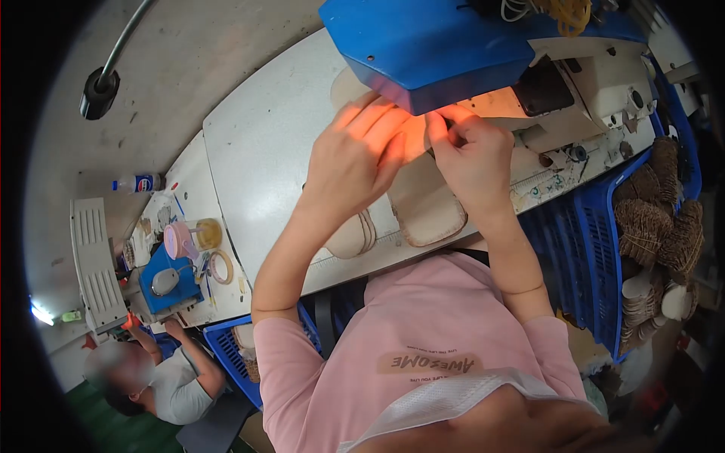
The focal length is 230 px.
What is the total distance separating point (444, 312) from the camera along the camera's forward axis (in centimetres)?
29.2

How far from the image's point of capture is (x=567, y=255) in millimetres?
587

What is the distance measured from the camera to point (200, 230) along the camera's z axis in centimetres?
47.5

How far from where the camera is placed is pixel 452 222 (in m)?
0.295

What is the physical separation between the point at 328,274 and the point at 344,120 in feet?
1.067

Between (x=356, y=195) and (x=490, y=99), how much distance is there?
0.166 m

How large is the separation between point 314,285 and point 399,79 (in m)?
0.428

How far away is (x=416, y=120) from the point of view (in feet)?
0.668

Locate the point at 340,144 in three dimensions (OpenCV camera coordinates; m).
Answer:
(-0.031, -0.067, 0.180)

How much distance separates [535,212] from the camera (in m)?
0.741

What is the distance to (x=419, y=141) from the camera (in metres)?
0.208

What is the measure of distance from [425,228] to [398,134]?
0.141 meters

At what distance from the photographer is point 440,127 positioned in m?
0.185

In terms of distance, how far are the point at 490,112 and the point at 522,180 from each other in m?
0.221

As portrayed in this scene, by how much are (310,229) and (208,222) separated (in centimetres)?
45.6

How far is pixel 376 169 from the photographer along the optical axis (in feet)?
0.647

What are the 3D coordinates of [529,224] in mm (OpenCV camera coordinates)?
(656, -9, 859)

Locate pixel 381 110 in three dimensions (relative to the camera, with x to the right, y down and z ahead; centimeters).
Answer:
(0.2, -9.9, 18.0)
